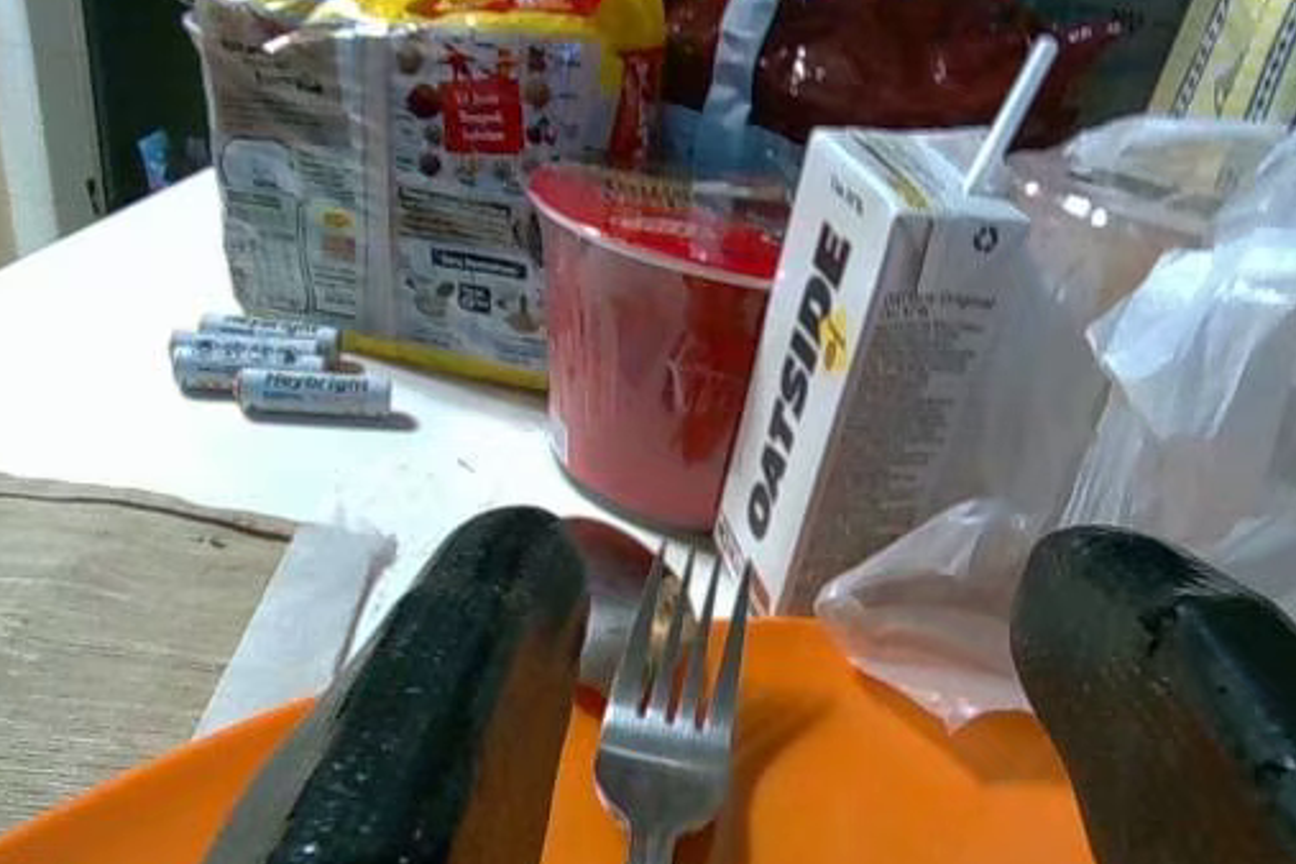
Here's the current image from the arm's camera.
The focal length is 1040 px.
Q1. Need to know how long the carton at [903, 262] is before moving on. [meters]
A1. Around 0.096 meters, longest side.

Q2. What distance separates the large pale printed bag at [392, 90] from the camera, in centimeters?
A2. 32.6 centimeters.

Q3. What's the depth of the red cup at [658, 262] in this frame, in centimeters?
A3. Estimated at 25.9 centimeters.

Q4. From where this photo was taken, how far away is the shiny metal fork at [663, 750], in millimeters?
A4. It's 193 millimeters away.

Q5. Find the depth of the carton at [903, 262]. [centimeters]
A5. 20.1 centimeters from the camera.

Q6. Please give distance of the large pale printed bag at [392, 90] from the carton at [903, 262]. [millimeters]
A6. ~202 millimeters

